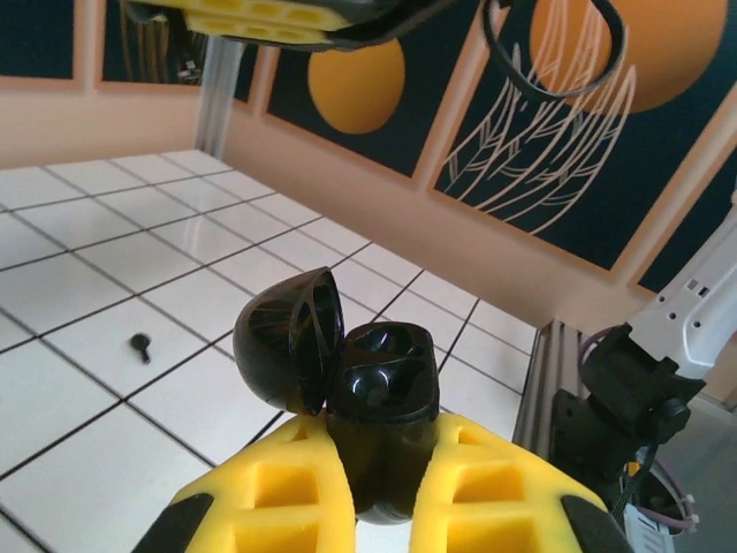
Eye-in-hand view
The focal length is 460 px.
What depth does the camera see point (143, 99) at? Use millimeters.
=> approx. 739 millimeters
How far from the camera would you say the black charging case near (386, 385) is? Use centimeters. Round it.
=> approx. 9 centimeters
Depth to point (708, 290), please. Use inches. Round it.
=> approx. 14 inches
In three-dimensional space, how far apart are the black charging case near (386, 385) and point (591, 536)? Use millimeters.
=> approx. 45 millimeters
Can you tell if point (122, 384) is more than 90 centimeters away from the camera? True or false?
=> false
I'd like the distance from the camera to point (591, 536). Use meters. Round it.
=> approx. 0.06 meters
